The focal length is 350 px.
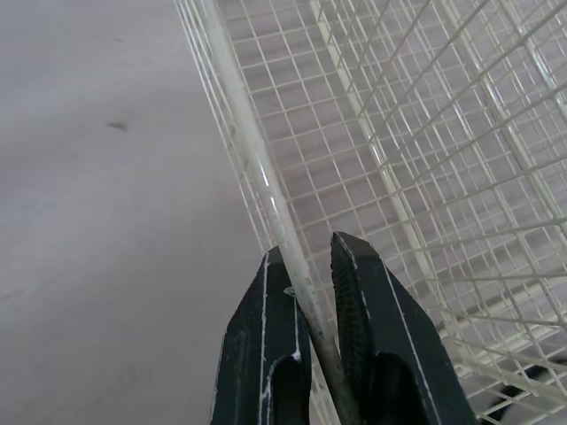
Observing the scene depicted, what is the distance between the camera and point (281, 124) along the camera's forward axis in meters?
0.181

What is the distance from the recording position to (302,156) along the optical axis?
178mm

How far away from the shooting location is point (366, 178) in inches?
7.22

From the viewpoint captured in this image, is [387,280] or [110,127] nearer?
[387,280]

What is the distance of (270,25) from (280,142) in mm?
68

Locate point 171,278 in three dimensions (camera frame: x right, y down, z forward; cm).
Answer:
(-5.1, 3.0, 16.0)

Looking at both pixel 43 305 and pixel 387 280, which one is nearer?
pixel 387 280

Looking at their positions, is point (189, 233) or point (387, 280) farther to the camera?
point (189, 233)

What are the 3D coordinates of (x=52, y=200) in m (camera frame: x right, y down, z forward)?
(-0.106, -0.006, 0.160)

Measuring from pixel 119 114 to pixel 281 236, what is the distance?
0.139 m

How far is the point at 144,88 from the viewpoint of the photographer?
175mm

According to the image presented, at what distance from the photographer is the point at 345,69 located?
193 mm

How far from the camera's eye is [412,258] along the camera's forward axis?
183 mm

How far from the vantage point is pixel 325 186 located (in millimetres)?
177

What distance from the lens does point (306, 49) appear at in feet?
0.621

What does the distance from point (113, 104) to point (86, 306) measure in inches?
3.85

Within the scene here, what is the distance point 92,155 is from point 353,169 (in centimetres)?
12.9

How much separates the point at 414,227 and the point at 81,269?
0.542ft

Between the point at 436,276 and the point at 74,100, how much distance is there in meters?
0.203

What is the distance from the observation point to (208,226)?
0.167 m

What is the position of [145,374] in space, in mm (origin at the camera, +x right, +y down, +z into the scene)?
(-60, 70, 151)
